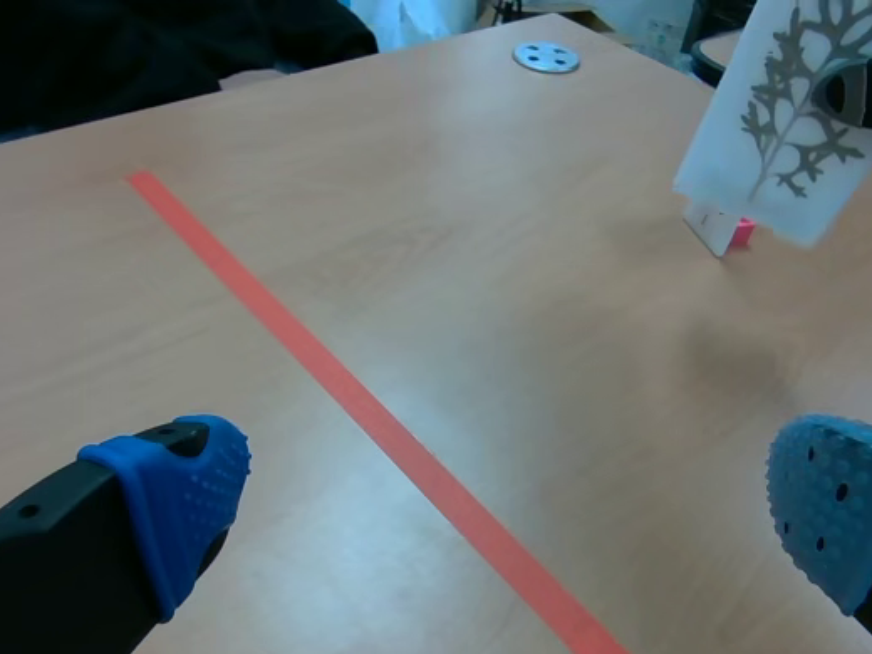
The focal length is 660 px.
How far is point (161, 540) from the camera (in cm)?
8.9
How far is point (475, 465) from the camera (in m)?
0.349
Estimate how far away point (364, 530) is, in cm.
32.0
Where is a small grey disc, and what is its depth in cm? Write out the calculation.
Location: (547, 57)
Endpoints: (513, 53), (578, 60)
Apparent span = sqrt((578 - 513)^2 + (60 - 53)^2) = 65 px
Actual span ≈ 6.8 cm
Distance = focal length * actual span / apparent span = 660 * 6.8 / 65 = 69.0 cm
